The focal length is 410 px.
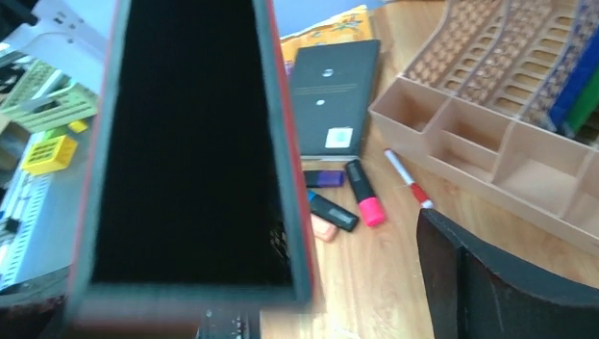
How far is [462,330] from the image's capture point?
93mm

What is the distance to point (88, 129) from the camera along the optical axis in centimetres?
94.8

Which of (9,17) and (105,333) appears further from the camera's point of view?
(9,17)

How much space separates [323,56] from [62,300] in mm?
669

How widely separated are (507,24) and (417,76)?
127mm

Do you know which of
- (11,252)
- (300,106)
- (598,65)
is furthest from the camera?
(11,252)

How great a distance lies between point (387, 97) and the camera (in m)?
0.527

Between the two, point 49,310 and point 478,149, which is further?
point 478,149

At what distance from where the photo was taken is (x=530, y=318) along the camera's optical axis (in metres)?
0.060

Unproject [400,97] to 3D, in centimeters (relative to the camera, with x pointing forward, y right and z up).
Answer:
(53.8, 13.5, 9.5)

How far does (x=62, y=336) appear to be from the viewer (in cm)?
6.9

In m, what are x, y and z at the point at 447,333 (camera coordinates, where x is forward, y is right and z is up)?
(0.106, 0.039, -0.043)

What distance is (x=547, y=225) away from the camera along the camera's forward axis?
0.423 metres

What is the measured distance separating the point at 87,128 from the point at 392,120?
0.744 metres

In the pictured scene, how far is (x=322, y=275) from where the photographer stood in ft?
1.731

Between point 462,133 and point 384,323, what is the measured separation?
9.66 inches

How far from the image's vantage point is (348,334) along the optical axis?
47.4 cm

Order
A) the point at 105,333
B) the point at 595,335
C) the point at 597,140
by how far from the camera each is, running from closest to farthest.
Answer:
the point at 595,335
the point at 105,333
the point at 597,140

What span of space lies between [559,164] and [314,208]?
302 millimetres

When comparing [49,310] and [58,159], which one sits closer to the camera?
[49,310]

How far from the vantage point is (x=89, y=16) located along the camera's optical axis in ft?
2.639

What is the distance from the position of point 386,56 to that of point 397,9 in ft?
0.385

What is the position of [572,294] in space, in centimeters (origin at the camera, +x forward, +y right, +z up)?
(6.7, 4.7, -2.1)
